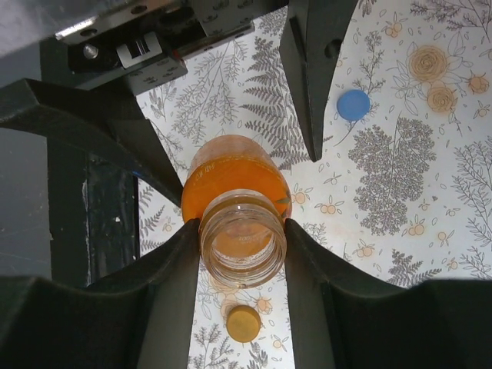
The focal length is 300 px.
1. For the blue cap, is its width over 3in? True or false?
False
